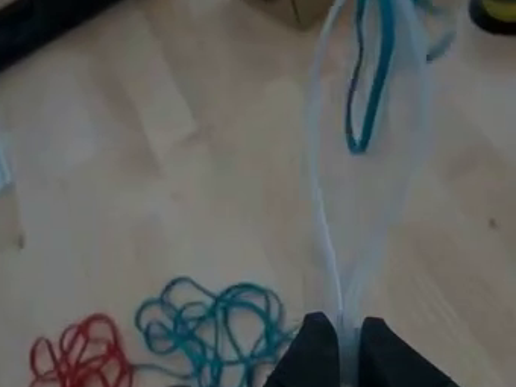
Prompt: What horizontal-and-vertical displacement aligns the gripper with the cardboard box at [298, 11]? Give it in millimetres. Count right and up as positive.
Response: [-6, 104]

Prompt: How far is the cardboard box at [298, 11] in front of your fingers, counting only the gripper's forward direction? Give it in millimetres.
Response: 363

